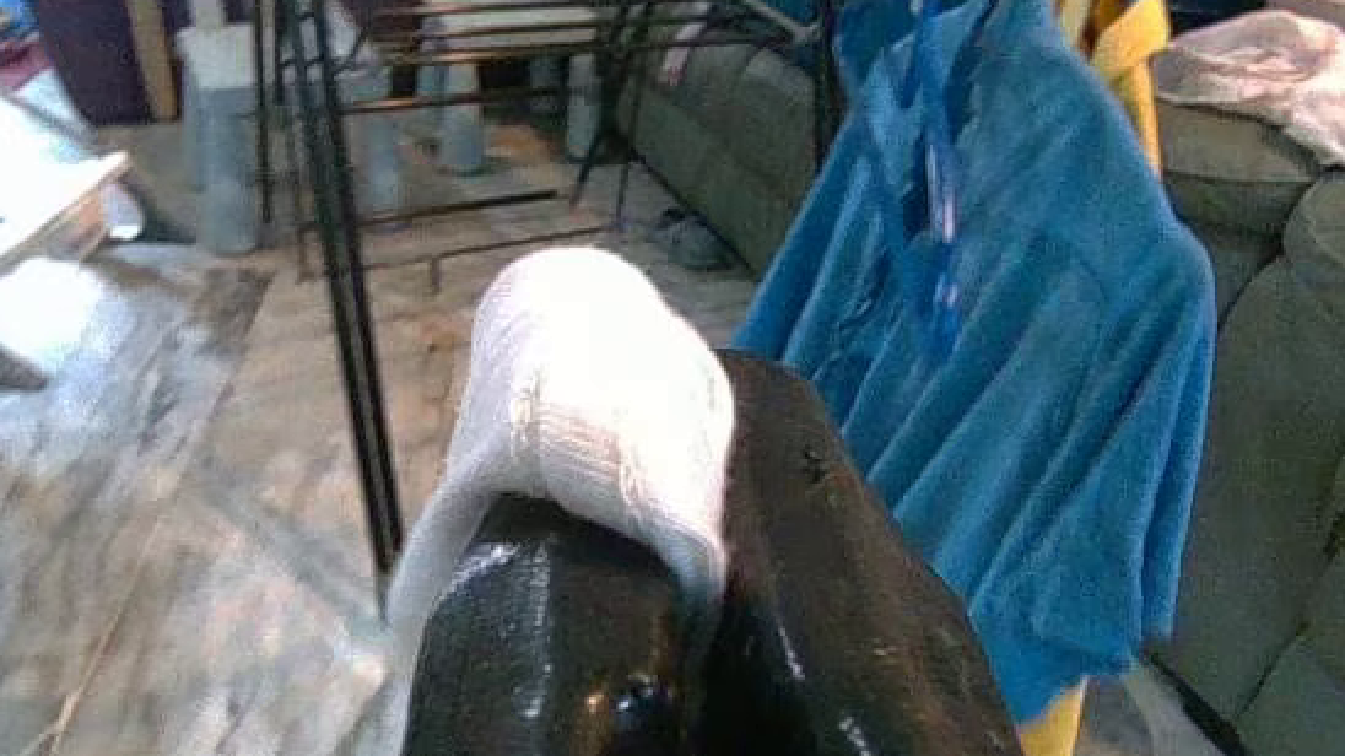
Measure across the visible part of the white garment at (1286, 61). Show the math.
Physical span ≈ 9.3 cm
Edges: (1263, 119), (1303, 19)
Span in the image = √((1303 - 1263)² + (119 - 19)²) = 108 px
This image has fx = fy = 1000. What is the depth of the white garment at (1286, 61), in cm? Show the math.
Depth = focal length · physical span / span in the image = 1000 · 9.3 / 108 = 86.1 cm
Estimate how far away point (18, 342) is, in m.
1.341
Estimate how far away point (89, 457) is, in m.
1.187
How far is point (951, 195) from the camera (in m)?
0.503
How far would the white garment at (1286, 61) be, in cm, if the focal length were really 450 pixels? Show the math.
Depth = focal length · physical span / span in the image = 450 · 9.3 / 108 = 38.8 cm
